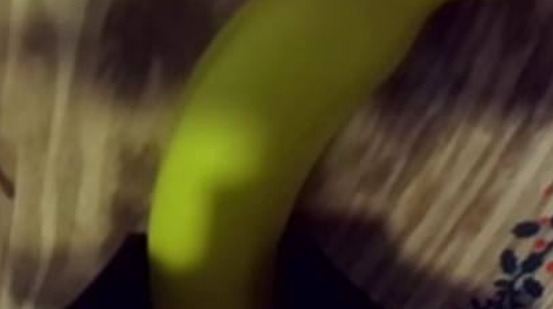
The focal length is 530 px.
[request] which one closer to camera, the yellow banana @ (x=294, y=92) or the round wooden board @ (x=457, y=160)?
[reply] Looks like the yellow banana.
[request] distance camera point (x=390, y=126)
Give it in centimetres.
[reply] About 14.3 cm.
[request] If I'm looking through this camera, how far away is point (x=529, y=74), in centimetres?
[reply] I'd say 13.2 cm.
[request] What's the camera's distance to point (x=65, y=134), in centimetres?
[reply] 15.2 cm, roughly.
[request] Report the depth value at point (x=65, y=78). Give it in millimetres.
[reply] About 146 mm.
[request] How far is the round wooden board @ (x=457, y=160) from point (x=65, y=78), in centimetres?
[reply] I'd say 11.6 cm.
